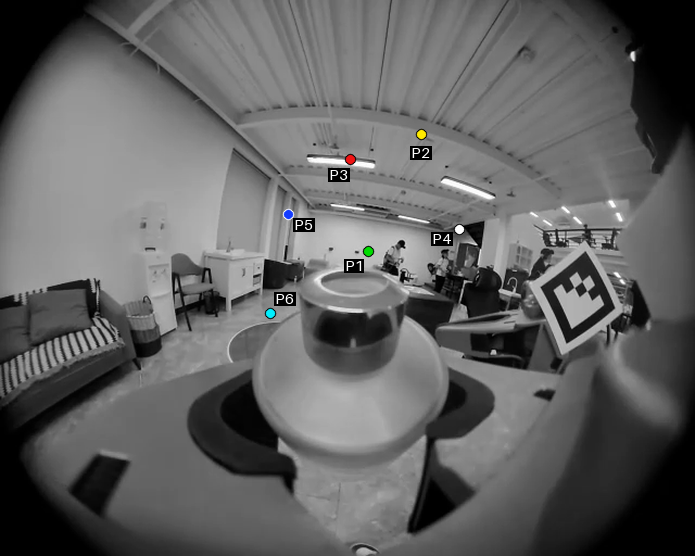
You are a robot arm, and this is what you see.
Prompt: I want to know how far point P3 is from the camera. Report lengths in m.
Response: Estimated at 2.43 m.

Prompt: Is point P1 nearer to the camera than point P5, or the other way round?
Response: point P5

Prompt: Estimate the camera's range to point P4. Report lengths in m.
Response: It's 5.43 m away.

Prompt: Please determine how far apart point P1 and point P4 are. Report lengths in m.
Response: Just about 3.66 m.

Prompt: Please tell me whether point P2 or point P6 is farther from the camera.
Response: Point P6, it's more distant.

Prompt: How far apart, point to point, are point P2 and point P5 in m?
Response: It's about 4.20 m.

